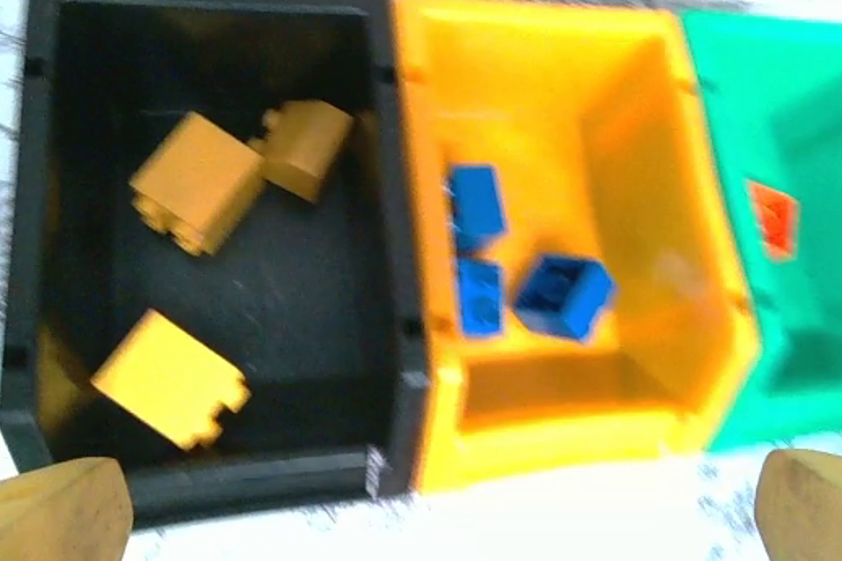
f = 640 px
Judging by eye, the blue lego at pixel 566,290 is 10.6 in from the camera.
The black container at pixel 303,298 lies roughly 7.2 in from the fingertips.
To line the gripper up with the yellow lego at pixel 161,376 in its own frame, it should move 3.8 in left and 2.5 in down.
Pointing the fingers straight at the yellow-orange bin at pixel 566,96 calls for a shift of 2.4 in right and 0.3 in up.
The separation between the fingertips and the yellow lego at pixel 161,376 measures 6.2 in.
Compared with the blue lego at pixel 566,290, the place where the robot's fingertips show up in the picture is lower.
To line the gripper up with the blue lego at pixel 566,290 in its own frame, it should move 2.2 in right and 2.4 in down.
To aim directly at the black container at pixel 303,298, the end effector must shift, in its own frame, down.
